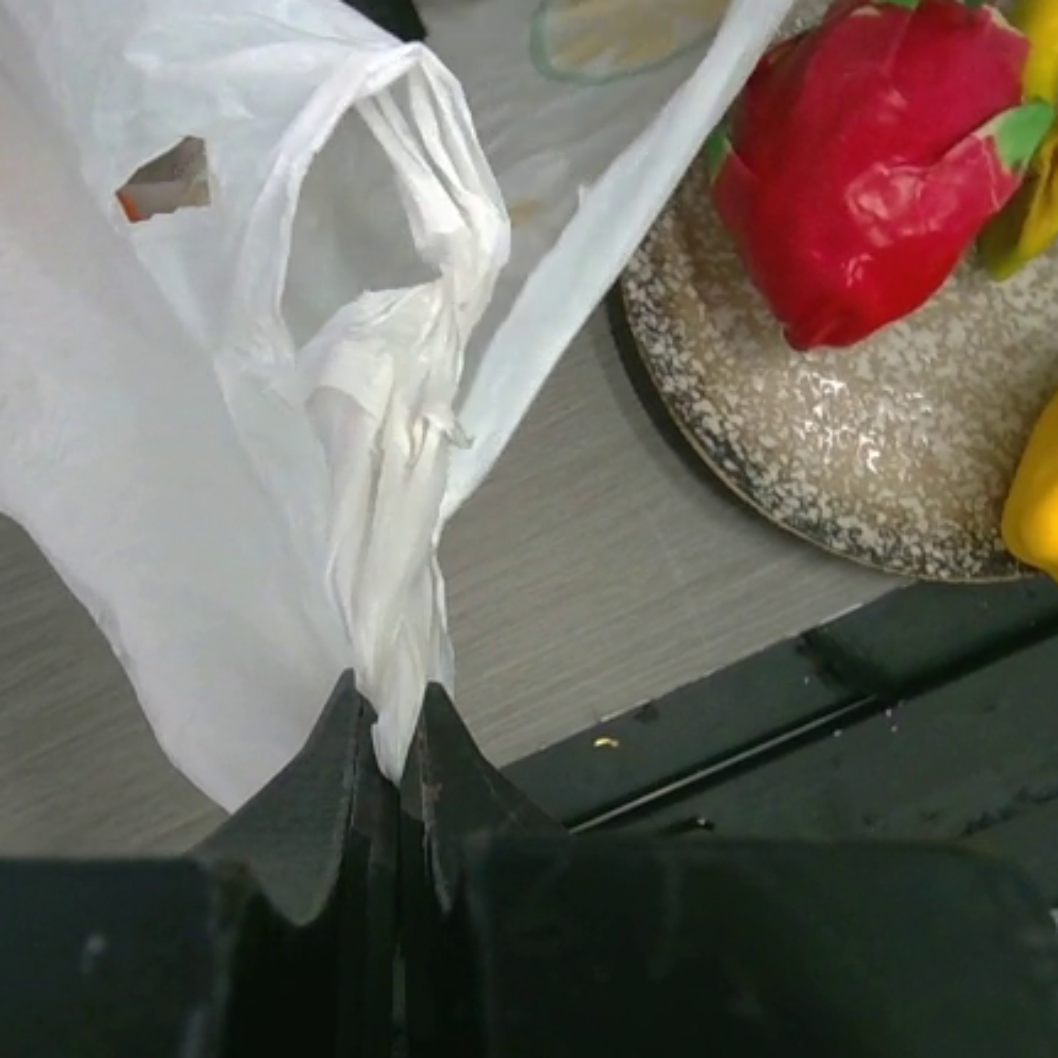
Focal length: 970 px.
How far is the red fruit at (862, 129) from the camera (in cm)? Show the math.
Physical size ≈ 9.1 cm
Endpoints: (796, 37), (958, 262)
Apparent size = √((958 - 796)² + (262 - 37)²) = 277 px
Depth = focal length × physical size / apparent size = 970 × 9.1 / 277 = 31.9 cm
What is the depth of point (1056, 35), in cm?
33.9
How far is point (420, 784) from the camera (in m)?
0.10
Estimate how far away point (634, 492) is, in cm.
39.3
